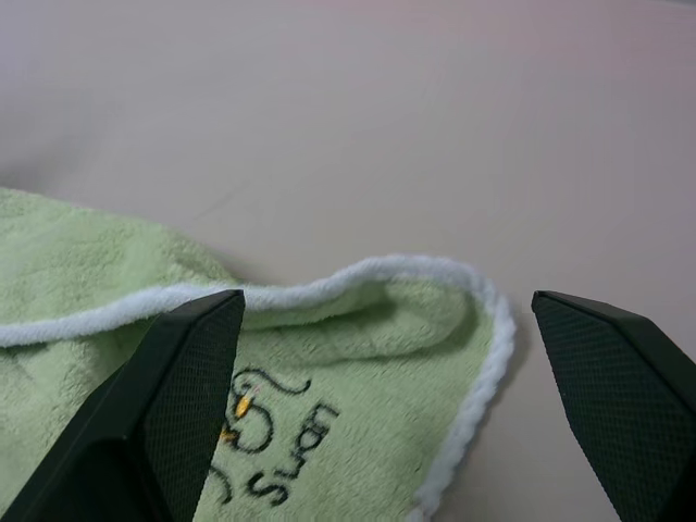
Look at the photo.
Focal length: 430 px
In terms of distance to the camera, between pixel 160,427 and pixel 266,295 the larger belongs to pixel 266,295.
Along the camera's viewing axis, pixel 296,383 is 16.1 centimetres out.
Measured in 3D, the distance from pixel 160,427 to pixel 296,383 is 10.2 centimetres.
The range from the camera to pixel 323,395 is 15.7 centimetres.
